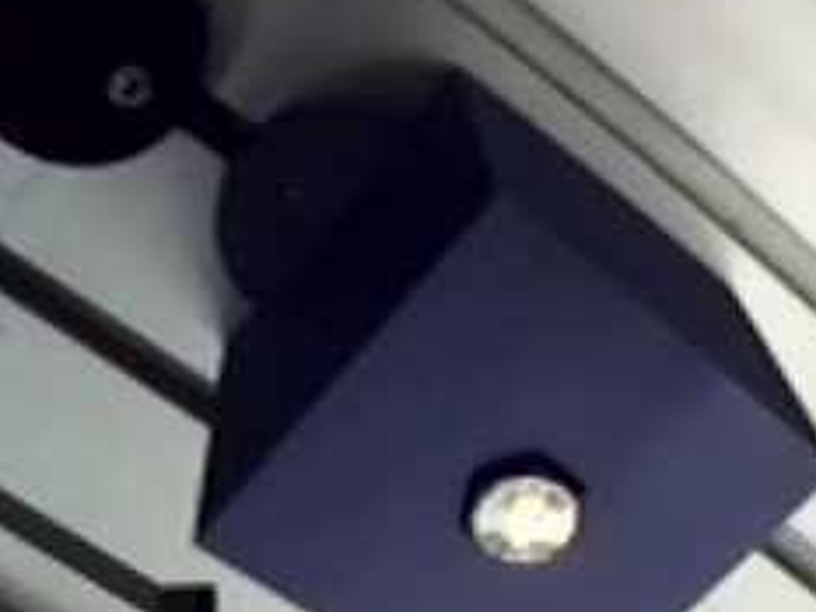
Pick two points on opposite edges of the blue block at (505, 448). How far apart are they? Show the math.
Physical span: about 11.2 cm
Edges: (217, 210), (695, 604)
Apparent span = sqrt((695 - 217)^2 + (604 - 210)^2) = 619 px
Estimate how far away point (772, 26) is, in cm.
23.6
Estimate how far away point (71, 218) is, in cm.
25.9
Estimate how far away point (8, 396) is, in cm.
28.1
